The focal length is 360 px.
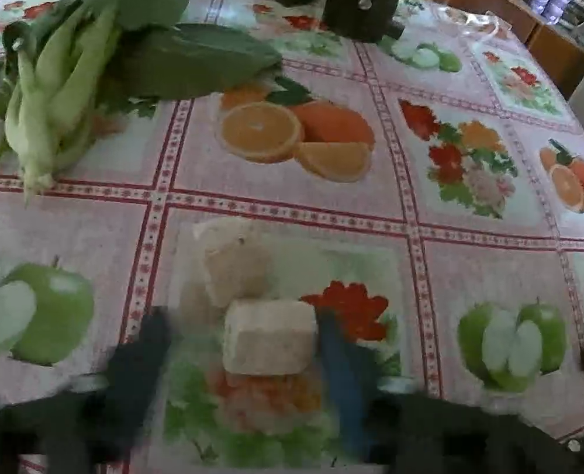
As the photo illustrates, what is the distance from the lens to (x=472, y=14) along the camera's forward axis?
14.43 inches

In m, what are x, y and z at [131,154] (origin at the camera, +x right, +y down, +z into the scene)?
(-0.075, -0.039, 0.155)

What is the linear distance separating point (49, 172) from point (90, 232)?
0.032 metres

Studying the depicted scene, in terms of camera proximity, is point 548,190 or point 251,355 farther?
point 548,190

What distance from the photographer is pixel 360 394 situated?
0.260 ft

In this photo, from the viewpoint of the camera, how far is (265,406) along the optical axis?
11.6cm

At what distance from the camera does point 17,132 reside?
117mm

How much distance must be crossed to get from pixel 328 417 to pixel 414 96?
216 mm

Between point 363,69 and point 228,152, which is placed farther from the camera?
point 363,69

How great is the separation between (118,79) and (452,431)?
0.215 m

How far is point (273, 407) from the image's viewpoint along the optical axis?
11.7 cm

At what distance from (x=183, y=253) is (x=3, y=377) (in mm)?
89

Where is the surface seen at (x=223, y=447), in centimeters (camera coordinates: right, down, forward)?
(-2.1, 7.2, 10.6)

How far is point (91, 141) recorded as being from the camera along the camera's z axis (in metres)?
0.153

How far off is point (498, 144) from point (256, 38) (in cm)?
19.4

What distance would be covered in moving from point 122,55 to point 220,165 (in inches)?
3.80

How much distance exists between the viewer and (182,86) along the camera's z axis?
0.595 ft

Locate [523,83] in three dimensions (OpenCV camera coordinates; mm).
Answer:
(243, -150, 288)

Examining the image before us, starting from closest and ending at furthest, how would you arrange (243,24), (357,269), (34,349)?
(34,349), (357,269), (243,24)

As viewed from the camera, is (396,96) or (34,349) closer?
(34,349)

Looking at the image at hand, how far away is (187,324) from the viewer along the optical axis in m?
0.124

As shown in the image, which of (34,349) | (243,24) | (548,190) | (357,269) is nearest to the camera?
(34,349)

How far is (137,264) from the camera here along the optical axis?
0.130m
